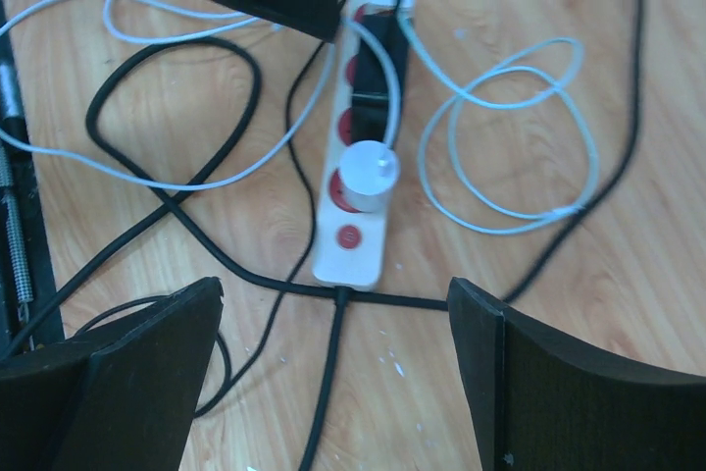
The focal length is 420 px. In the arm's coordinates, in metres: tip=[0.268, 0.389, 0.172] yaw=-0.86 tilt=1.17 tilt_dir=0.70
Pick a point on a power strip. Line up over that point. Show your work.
Power strip: at (349, 247)
Where the gripper would land: (336, 324)
Error right in the image ≈ 0.008 m
Error up in the image ≈ 0.047 m
Image right, in the arm's axes = (cos(yaw), sin(yaw)) = (cos(-0.86), sin(-0.86)) = (0.652, -0.758)
Image up, in the arm's axes = (-sin(yaw), cos(yaw)) = (0.758, 0.652)
Move = error right · image right + error up · image up = 0.008 · (0.652, -0.758) + 0.047 · (0.758, 0.652) = (0.041, 0.025) m
Goal = tip + move = (0.268, 0.389) + (0.041, 0.025) = (0.309, 0.414) m
Distance to move = √(0.041² + 0.025²) = 0.048 m
Lined up before moving (within 0.02 m)? 0.048 ≥ 0.02, so no
